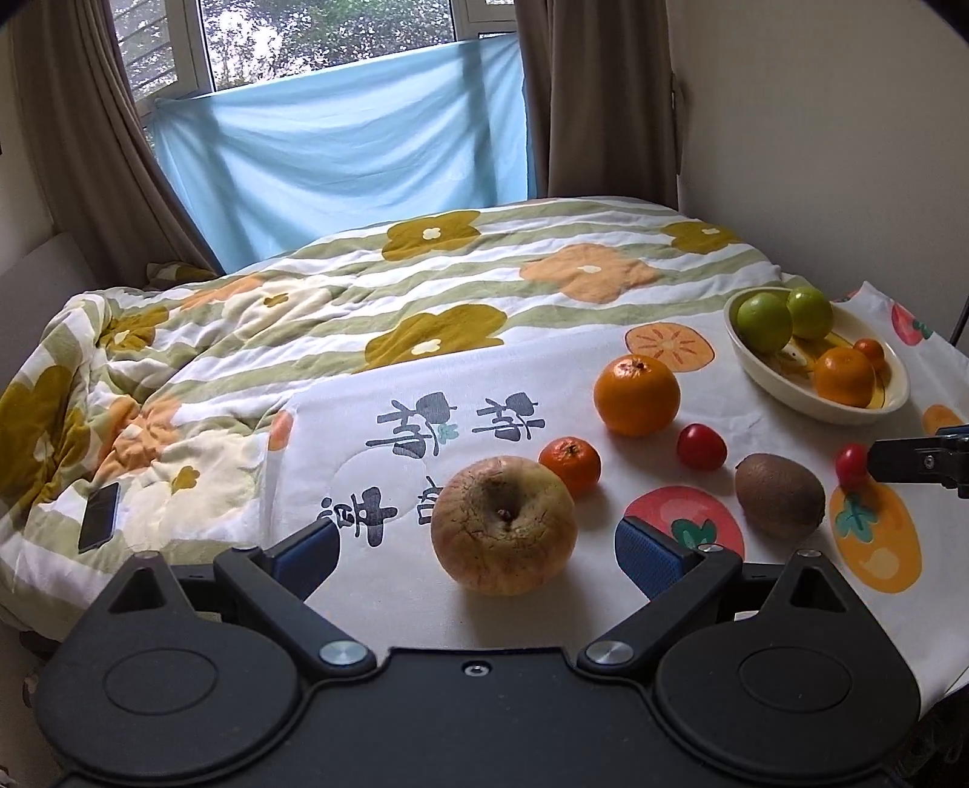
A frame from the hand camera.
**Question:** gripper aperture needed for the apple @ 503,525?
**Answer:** 6.9 centimeters

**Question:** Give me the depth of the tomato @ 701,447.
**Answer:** The depth is 26.6 centimeters.

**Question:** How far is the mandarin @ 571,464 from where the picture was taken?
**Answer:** 26.2 centimeters, roughly.

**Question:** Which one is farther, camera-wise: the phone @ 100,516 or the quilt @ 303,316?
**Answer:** I'd go with the quilt.

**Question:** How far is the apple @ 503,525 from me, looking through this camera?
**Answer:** About 20.3 centimeters from the camera.

